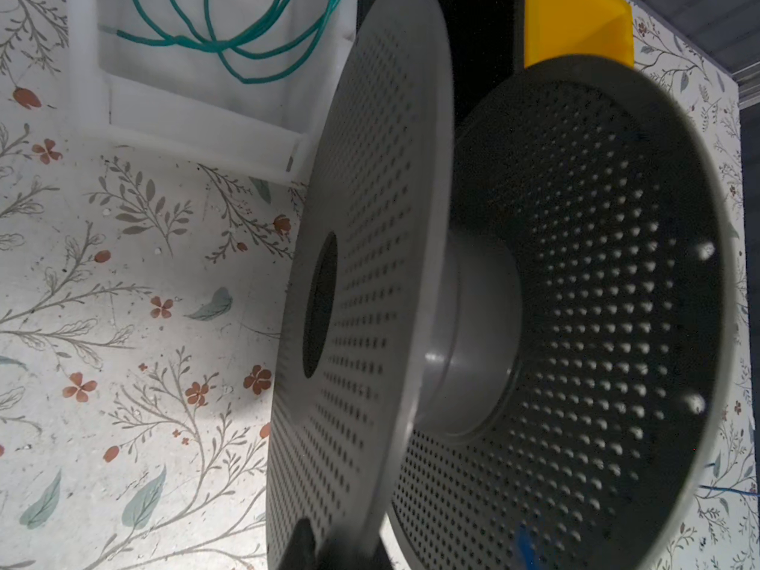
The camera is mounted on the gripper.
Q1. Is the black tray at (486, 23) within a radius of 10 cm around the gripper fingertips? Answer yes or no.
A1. no

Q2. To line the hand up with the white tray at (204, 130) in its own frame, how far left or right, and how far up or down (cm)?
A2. left: 6.2 cm, up: 7.2 cm

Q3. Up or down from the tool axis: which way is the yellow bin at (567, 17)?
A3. up

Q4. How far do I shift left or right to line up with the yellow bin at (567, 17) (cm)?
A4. right: 19.1 cm

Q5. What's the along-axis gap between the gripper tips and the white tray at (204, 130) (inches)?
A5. ~6.4 in

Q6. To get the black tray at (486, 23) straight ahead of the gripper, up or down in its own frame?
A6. up

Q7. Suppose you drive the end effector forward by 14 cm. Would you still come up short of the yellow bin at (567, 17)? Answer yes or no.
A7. yes

